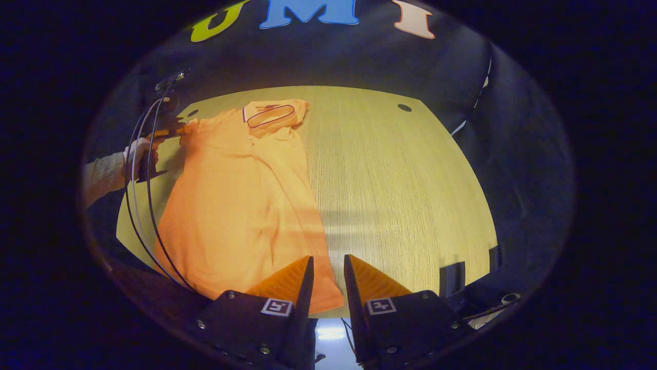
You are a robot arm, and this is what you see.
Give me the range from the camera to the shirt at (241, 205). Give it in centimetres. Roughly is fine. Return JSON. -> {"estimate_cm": 25}
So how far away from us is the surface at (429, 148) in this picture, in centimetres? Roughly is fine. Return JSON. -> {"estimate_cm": 36}
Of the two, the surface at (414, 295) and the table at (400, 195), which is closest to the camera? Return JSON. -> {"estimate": "surface at (414, 295)"}
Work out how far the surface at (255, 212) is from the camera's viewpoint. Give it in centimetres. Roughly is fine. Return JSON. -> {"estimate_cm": 25}
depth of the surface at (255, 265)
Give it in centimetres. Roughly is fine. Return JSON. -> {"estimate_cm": 20}
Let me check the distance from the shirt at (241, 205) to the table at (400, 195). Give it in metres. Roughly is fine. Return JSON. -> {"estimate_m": 0.28}
